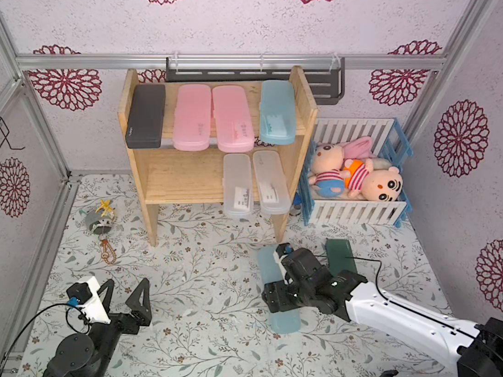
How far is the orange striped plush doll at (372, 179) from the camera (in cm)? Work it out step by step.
Opposite edges: (372, 158), (372, 200)
Physical size ≈ 13.6 cm
Size in pixels = 200 − 158 = 42 px
Focal length ≈ 340 px
Depth = focal length × physical size / size in pixels = 340 × 13.6 / 42 = 110.1 cm
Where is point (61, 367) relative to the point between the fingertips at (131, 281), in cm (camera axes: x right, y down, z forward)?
-5.7, 8.3, -20.5
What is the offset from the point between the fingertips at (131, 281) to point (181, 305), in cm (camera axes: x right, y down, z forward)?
8.7, 11.0, 20.3
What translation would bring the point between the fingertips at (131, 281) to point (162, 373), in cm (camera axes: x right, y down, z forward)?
5.2, 24.1, 9.6
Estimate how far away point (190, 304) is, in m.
0.925
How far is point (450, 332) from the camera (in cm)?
46.4
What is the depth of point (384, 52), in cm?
95.9
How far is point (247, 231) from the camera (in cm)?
108.2
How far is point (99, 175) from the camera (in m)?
1.240
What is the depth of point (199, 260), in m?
1.012
